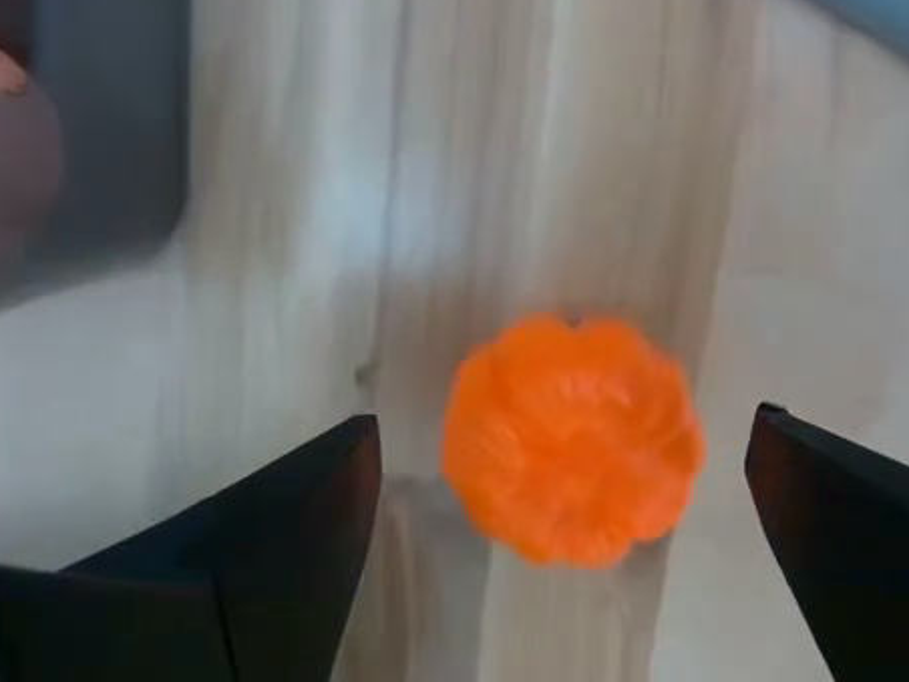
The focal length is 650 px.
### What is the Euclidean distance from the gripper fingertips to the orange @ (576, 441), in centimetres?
0.7 cm

